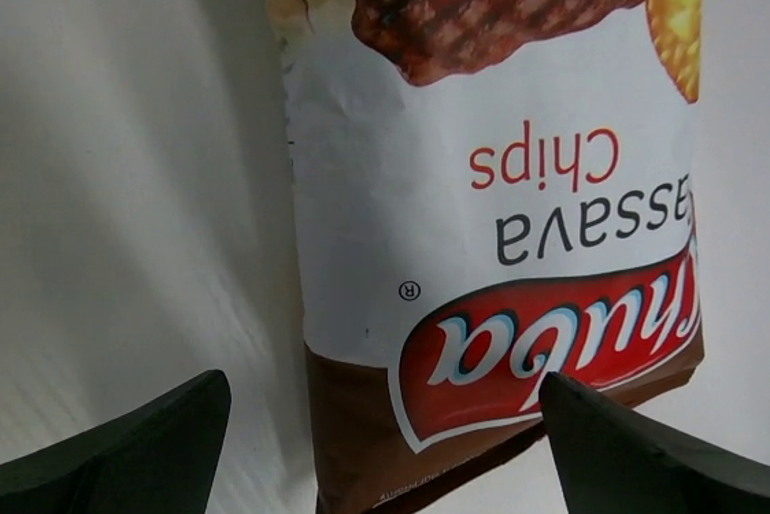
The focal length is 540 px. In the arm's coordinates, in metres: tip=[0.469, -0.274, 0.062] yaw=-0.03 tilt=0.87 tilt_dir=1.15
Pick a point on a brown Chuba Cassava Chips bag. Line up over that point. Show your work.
Brown Chuba Cassava Chips bag: pixel (492, 136)
Where the gripper would land: (388, 385)
Offset right in the image ≈ 0.011 m
Offset up in the image ≈ 0.062 m
Image right, in the arm's axes = (cos(yaw), sin(yaw)) = (cos(-0.03), sin(-0.03)) = (1.000, -0.030)
Image up, in the arm's axes = (-sin(yaw), cos(yaw)) = (0.030, 1.000)
Move = offset right * image right + offset up * image up = 0.011 * (1.000, -0.030) + 0.062 * (0.030, 1.000) = (0.013, 0.062) m
New position = tip + move = (0.469, -0.274) + (0.013, 0.062) = (0.482, -0.212) m
Distance to move = sqrt(0.013^2 + 0.062^2) = 0.063 m
Lined up to begin with (within 0.02 m)? 0.063 >= 0.02, so no
